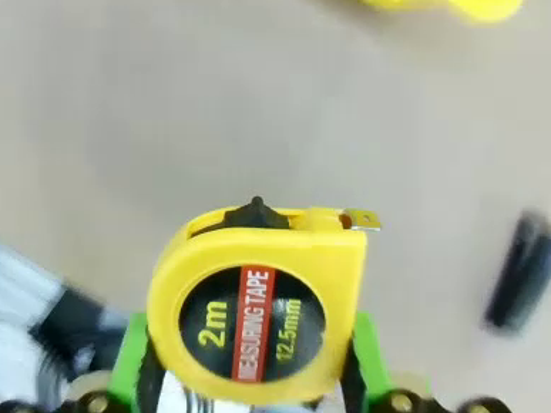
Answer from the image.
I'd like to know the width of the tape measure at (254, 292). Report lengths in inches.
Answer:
1.9 inches
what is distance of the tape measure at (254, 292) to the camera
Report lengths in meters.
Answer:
0.119 meters
